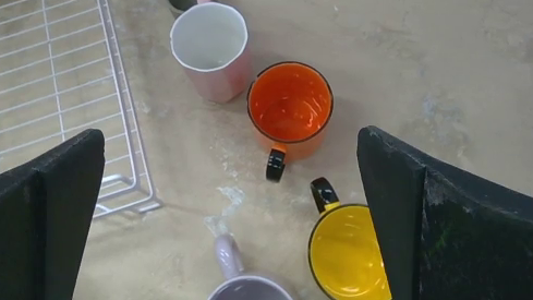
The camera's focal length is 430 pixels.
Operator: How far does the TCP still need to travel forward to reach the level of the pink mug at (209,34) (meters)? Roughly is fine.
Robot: Around 0.27 m forward.
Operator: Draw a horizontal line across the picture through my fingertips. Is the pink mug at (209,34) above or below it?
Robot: In the picture, the pink mug at (209,34) is above the fingertips.
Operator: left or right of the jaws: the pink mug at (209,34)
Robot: That's left.
